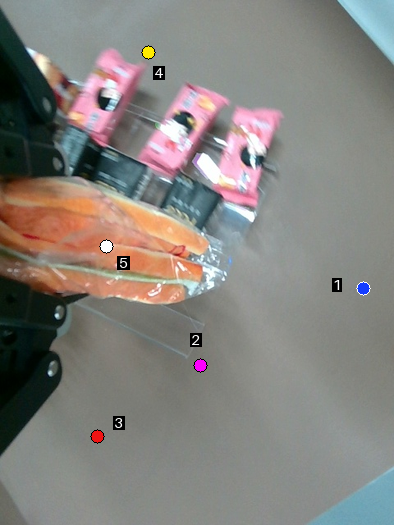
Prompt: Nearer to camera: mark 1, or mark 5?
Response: Mark 5

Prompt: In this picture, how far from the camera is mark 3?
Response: 0.45 m

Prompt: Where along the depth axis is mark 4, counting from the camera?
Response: 0.45 m

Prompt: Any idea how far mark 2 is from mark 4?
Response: 0.46 m

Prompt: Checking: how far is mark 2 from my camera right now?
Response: 0.44 m

